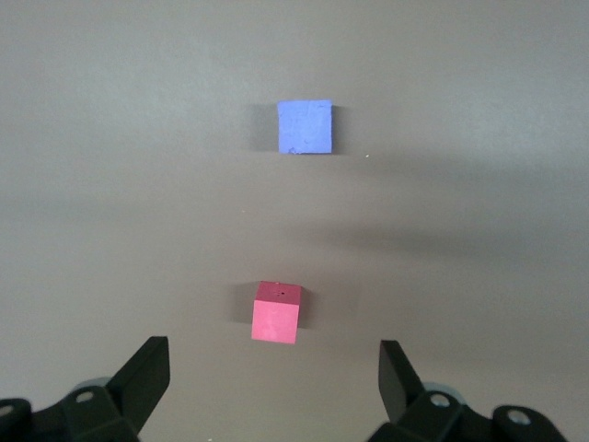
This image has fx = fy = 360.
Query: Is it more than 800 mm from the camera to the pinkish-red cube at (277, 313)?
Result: no
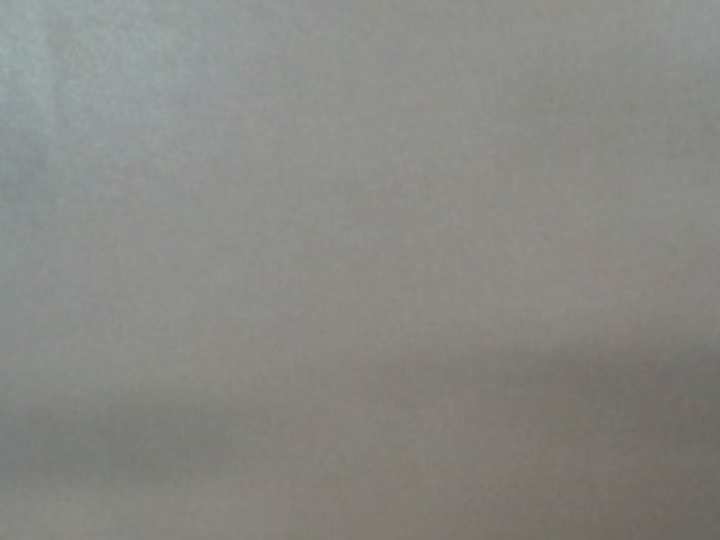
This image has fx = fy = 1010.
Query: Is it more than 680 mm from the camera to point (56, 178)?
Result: no
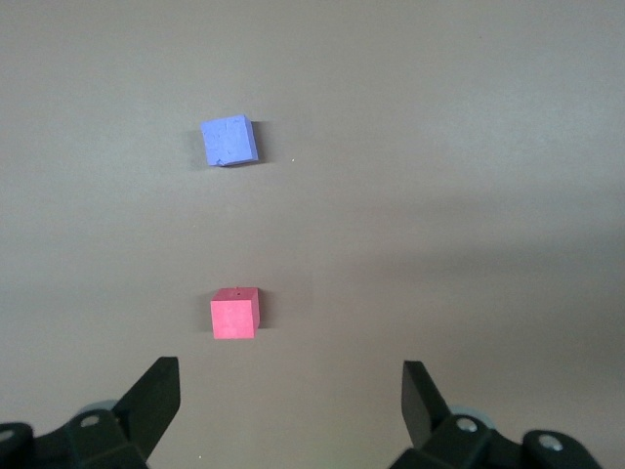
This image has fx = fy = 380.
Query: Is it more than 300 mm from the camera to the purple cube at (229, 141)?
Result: yes
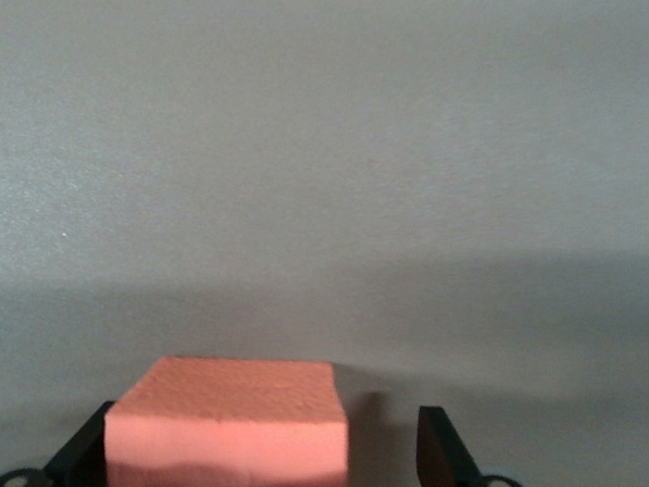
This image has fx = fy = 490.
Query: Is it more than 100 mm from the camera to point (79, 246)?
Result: yes
